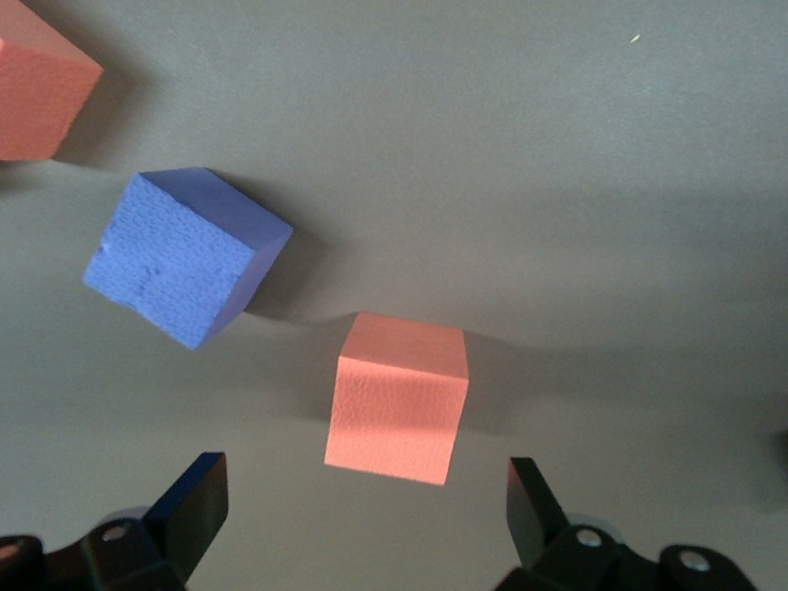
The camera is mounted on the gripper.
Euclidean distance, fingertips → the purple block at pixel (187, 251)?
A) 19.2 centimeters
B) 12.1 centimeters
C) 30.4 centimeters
B) 12.1 centimeters

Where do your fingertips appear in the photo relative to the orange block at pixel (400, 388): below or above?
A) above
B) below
B) below

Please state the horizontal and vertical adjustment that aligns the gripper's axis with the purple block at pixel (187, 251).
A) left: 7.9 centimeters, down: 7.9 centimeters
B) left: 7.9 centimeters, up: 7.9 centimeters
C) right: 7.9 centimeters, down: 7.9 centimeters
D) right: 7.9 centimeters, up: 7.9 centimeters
B) left: 7.9 centimeters, up: 7.9 centimeters

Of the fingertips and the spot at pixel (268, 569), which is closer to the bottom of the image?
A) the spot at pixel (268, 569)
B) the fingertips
A) the spot at pixel (268, 569)

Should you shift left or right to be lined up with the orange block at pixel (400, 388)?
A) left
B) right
B) right

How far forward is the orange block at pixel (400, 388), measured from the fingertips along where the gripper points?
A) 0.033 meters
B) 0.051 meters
B) 0.051 meters

